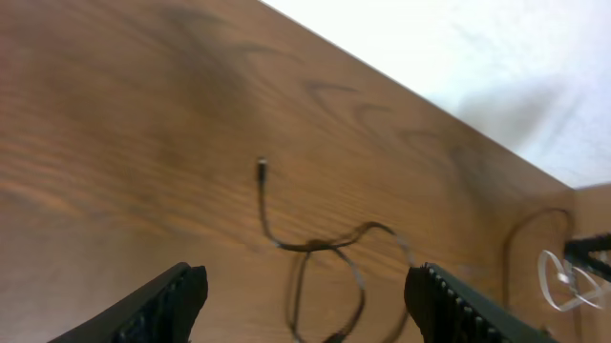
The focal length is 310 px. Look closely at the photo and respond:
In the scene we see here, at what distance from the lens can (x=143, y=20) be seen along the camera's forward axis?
357 millimetres

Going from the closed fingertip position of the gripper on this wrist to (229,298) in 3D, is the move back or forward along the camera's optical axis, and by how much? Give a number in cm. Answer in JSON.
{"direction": "forward", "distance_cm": 23.8}

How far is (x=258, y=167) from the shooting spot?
389mm

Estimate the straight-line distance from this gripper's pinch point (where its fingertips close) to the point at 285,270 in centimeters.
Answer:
29.3

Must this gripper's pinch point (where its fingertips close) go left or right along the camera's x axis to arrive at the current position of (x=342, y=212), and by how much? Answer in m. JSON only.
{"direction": "right", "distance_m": 0.049}

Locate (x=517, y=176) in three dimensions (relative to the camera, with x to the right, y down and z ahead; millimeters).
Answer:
(502, 12, 735)

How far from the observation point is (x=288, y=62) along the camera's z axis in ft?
1.489

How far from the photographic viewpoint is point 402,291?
46.2 cm

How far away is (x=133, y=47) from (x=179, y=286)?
349 mm

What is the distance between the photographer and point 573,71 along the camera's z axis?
1.624 ft

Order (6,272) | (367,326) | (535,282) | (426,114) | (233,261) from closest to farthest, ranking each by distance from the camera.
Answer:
(6,272), (233,261), (367,326), (426,114), (535,282)

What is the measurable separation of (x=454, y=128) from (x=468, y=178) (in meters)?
0.108

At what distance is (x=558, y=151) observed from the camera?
720mm

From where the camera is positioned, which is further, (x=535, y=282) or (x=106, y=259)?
(x=535, y=282)

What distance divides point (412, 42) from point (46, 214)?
0.512 meters

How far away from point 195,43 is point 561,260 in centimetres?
92.6

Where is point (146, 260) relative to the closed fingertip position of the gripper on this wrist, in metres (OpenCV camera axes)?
(-0.157, 0.053, 0.206)

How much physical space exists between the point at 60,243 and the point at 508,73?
651mm

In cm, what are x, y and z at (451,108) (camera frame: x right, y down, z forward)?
(29.1, -13.0, 62.8)

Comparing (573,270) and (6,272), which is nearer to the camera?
(6,272)

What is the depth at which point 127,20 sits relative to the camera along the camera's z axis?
34.8 cm

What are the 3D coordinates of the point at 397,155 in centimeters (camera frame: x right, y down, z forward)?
(15.3, -2.7, 52.9)

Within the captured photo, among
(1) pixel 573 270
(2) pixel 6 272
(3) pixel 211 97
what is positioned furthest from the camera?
(1) pixel 573 270

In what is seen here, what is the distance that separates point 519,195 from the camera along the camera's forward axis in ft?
2.359

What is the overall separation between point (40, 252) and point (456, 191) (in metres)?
0.612

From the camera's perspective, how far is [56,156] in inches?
11.18

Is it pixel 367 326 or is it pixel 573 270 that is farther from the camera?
pixel 573 270
